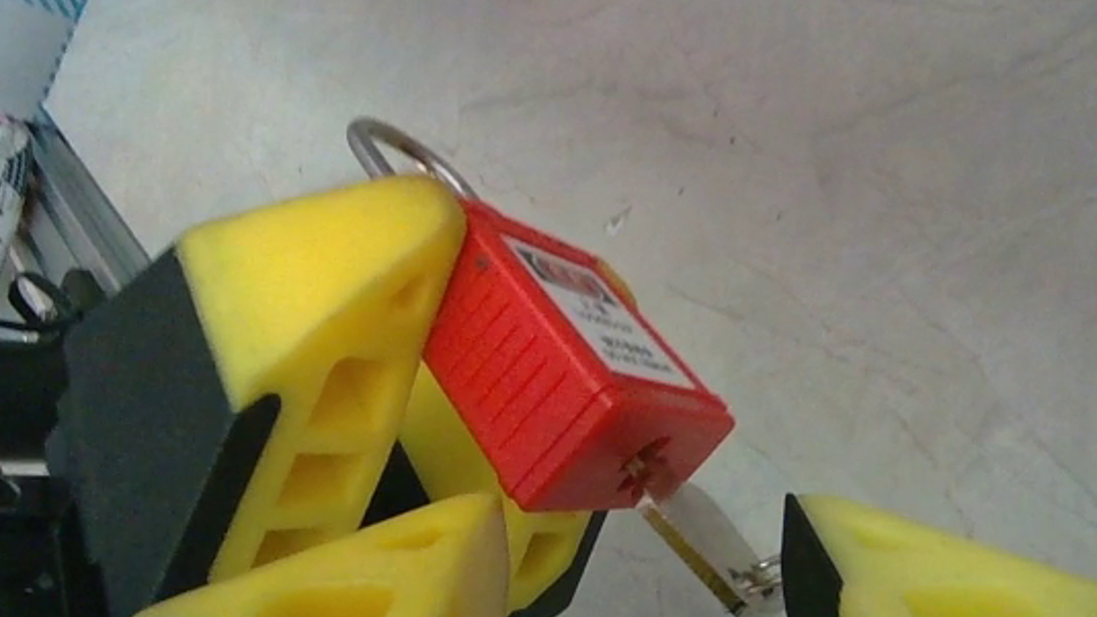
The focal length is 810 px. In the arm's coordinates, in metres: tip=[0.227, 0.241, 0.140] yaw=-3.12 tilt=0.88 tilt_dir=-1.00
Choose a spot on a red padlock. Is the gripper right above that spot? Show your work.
Red padlock: pixel (589, 415)
Spot straight below the gripper: (718, 522)
Error right in the image ≈ -0.008 m
Error up in the image ≈ 0.013 m
Image right, in the arm's axes = (cos(yaw), sin(yaw)) = (cos(-3.12), sin(-3.12)) = (-1.000, -0.022)
Image up, in the arm's axes = (-sin(yaw), cos(yaw)) = (0.022, -1.000)
Move = error right × image right + error up × image up = -0.008 × (-1.000, -0.022) + 0.013 × (0.022, -1.000) = (0.008, -0.013) m
Goal = tip + move = (0.227, 0.241) + (0.008, -0.013) = (0.235, 0.228) m
Distance to move = √(0.008² + (-0.013)²) = 0.015 m
Lined up (within 0.02 m)? 0.015 < 0.02, so yes
